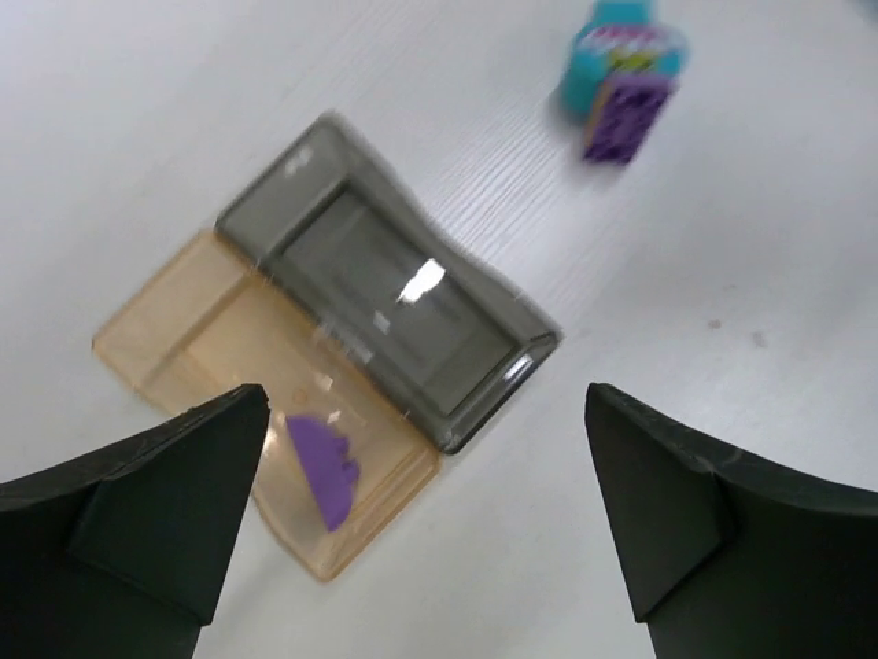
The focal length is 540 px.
- Looking at this image, which object is farther from the gripper's fingertips: the smoky grey container near <384, 275> or the purple lego near <323, 467>?
A) the purple lego
B) the smoky grey container
- B
- with the gripper stationary, does the amber container near <179, 330> need to move left to line up with it?
A) No
B) Yes
- A
- Would the fingertips overshoot the amber container near <179, 330> if the gripper advanced 15cm?
A) No
B) Yes
- B
